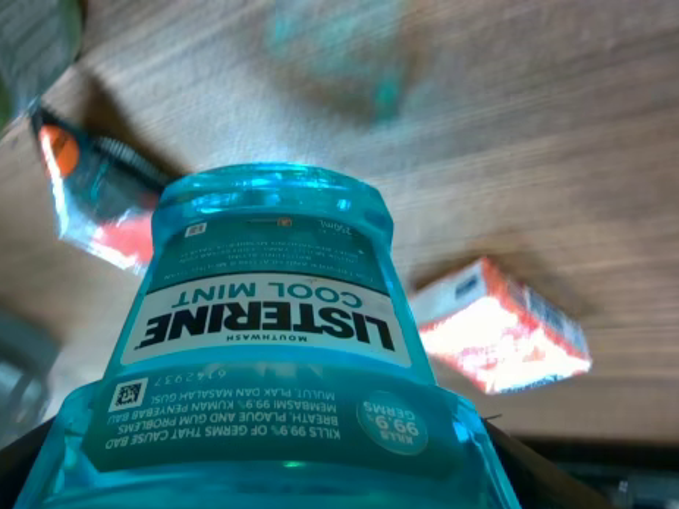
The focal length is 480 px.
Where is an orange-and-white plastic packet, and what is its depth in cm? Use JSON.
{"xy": [499, 335], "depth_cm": 21.3}
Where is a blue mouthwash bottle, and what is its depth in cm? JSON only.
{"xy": [267, 417], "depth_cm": 6.6}
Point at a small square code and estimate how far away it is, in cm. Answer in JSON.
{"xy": [131, 389], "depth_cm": 7.5}
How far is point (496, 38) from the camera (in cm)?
14.3
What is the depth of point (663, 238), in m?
0.18
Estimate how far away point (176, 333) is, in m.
0.09
